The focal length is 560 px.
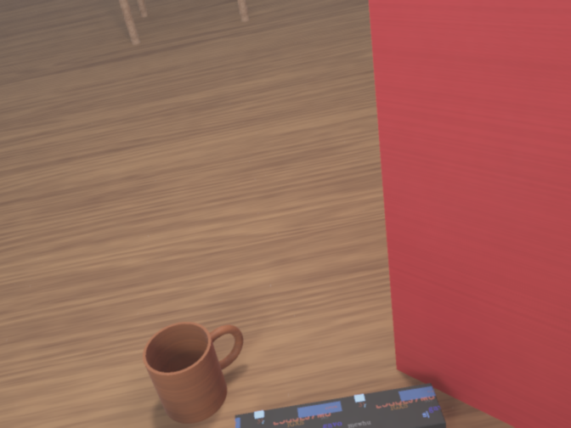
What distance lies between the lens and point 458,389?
0.560 meters

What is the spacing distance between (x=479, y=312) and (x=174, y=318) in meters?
0.402

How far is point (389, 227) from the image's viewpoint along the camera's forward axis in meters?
0.502

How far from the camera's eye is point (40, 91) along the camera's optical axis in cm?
164.0

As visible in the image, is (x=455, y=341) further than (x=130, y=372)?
No

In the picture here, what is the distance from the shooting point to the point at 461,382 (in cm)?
55.1

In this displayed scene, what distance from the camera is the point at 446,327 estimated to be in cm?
52.3

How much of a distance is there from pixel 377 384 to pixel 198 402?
0.190 m

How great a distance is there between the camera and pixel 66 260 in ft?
2.905

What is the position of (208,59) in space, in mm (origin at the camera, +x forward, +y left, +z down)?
(1619, 223, -446)

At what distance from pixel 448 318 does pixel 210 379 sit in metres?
0.246

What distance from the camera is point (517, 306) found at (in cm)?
45.6

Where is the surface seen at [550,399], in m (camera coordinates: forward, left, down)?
(0.486, -0.226, 0.159)

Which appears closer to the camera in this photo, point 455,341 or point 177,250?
point 455,341

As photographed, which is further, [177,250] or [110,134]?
[110,134]

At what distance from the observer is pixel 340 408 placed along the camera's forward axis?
1.754 ft

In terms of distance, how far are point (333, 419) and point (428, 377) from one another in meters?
0.119
